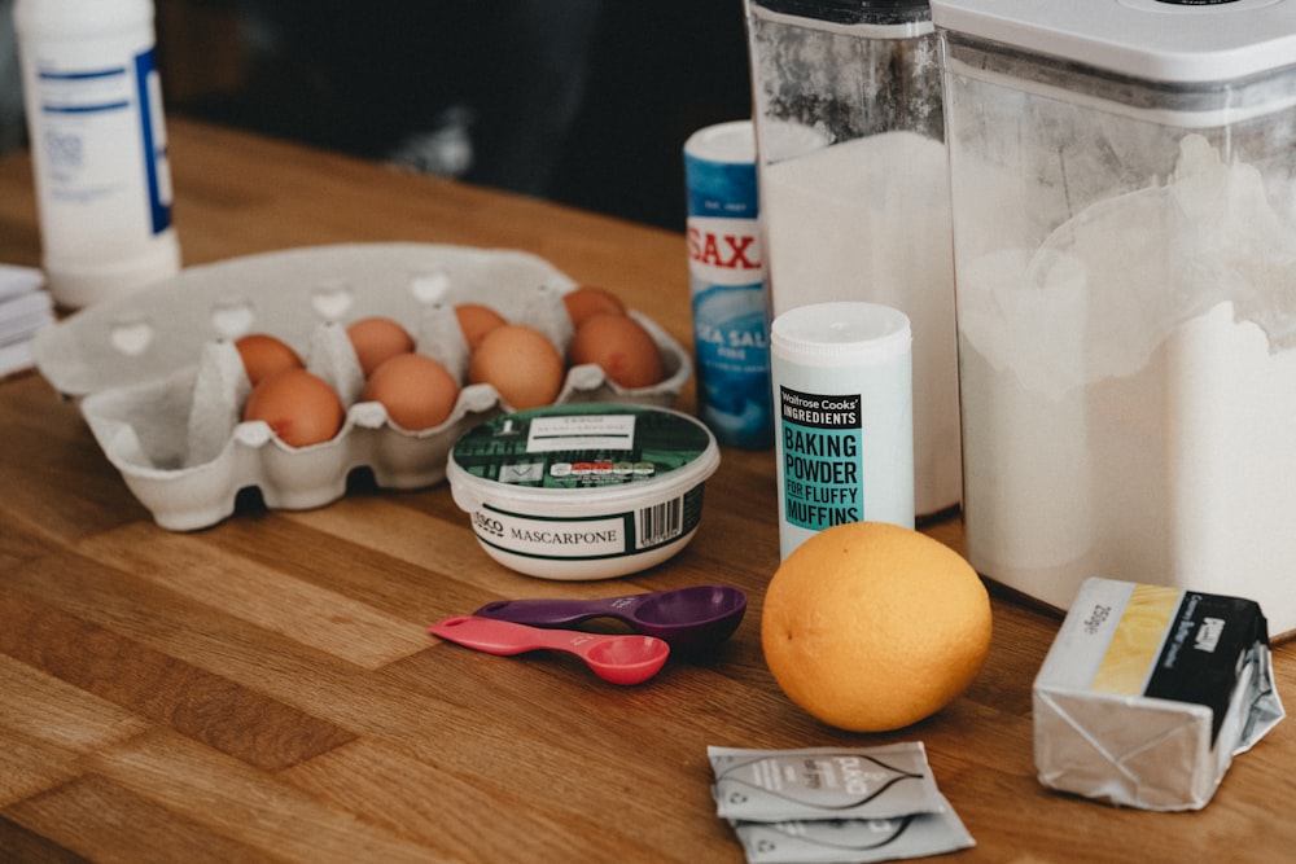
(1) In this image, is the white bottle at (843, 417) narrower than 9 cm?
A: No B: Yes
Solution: B
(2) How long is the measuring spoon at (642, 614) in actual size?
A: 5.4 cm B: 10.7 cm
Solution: B
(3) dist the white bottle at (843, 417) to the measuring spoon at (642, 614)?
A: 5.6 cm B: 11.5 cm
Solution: B
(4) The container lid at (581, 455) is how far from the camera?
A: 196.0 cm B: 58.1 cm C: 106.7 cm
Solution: C
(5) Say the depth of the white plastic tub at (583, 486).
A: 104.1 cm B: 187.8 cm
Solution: A
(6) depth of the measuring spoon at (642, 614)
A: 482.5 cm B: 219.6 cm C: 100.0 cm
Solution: C
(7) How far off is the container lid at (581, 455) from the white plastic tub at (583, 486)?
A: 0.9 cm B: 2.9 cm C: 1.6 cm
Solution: B
